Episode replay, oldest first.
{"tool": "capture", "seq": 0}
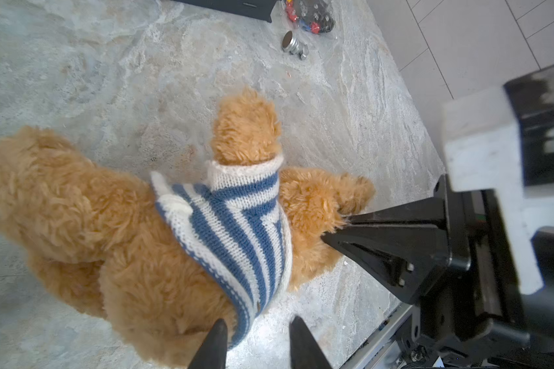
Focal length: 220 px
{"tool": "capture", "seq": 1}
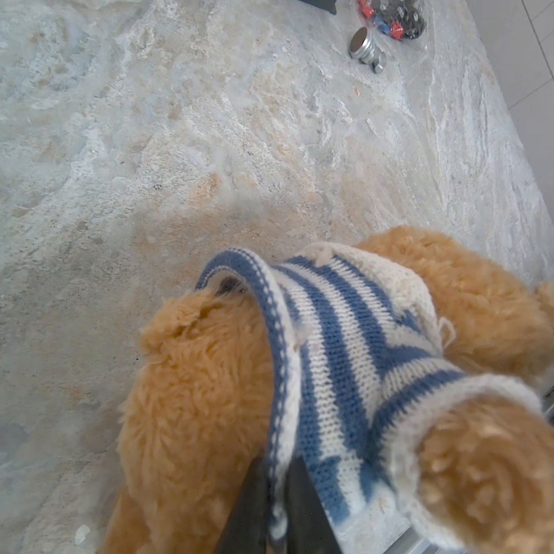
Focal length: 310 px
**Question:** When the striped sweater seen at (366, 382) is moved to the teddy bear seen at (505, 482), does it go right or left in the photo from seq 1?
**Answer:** right

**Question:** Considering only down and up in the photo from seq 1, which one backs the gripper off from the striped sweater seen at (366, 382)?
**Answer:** down

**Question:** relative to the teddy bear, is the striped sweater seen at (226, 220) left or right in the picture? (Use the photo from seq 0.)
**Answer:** right

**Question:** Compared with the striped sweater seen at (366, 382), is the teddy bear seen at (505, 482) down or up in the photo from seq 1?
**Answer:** down

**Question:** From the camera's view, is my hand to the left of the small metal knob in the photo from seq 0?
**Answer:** yes

